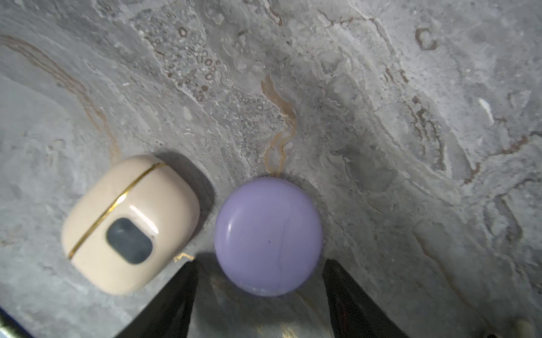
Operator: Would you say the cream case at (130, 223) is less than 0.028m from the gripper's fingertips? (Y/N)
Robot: N
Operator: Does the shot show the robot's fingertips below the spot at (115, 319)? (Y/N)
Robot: N
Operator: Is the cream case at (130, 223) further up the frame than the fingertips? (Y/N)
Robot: Y
